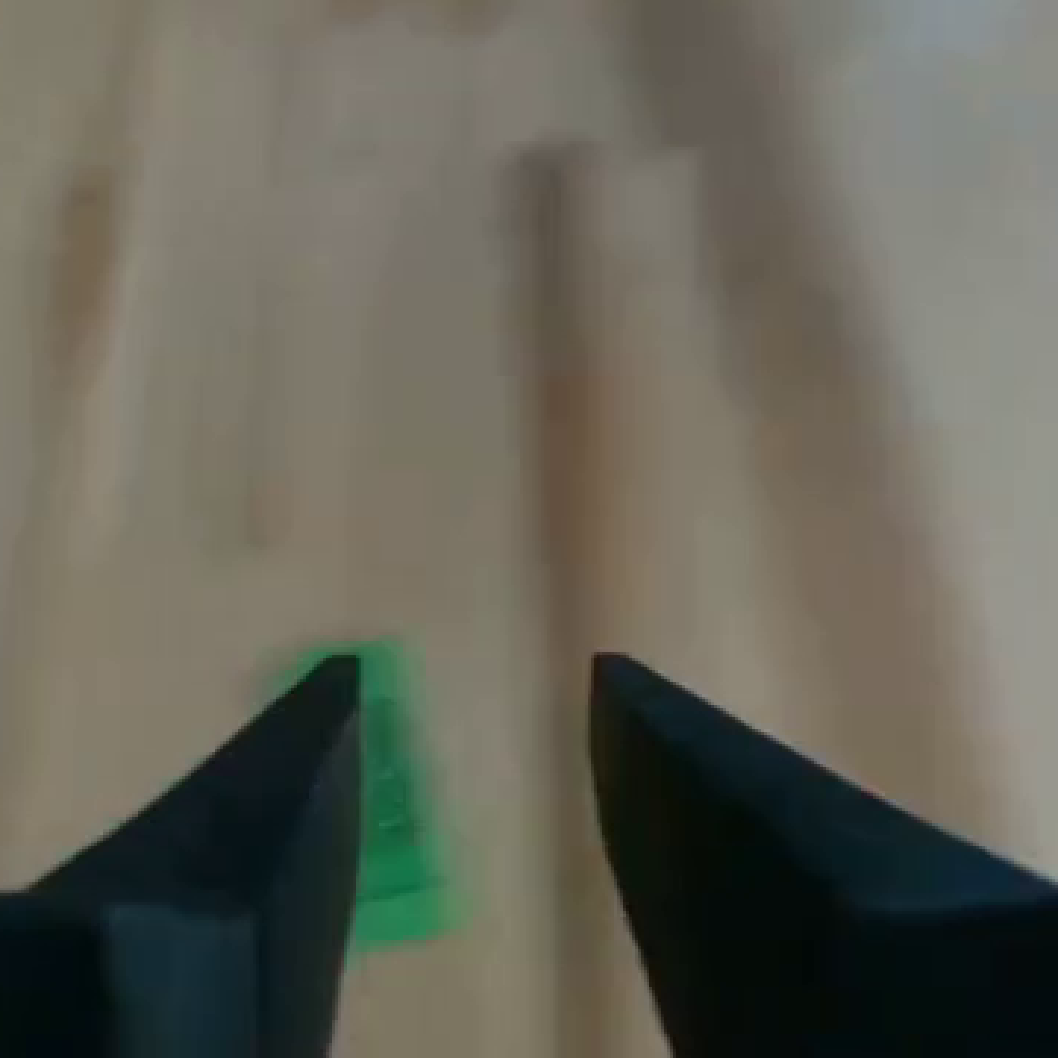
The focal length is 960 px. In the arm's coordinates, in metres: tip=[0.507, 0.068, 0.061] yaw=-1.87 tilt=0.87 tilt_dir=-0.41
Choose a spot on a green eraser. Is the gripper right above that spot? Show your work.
Green eraser: at (401, 900)
Where the gripper would land: (410, 815)
Gap right in the picture: about -0.002 m
Gap up in the picture: about -0.014 m
Picture right, in the arm's axes = (cos(yaw), sin(yaw)) = (cos(-1.87), sin(-1.87)) = (-0.295, -0.956)
Picture up, in the arm's axes = (-sin(yaw), cos(yaw)) = (0.956, -0.295)
Move = gap right * picture right + gap up * picture up = -0.002 * (-0.295, -0.956) + (-0.014) * (0.956, -0.295) = (-0.013, 0.006) m
Target = tip + move = (0.507, 0.068) + (-0.013, 0.006) = (0.494, 0.074) m
Distance to move = sqrt((-0.013)^2 + 0.006^2) = 0.014 m
Lined up (within 0.02 m)? 0.014 < 0.02, so yes
